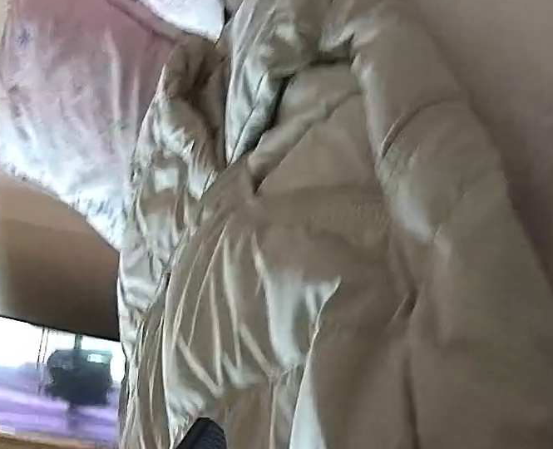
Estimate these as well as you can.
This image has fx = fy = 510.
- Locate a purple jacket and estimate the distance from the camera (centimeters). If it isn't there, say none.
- none
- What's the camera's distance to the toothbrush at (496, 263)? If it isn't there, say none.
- none
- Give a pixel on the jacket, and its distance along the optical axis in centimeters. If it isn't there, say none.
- (352, 260), 14.2 cm
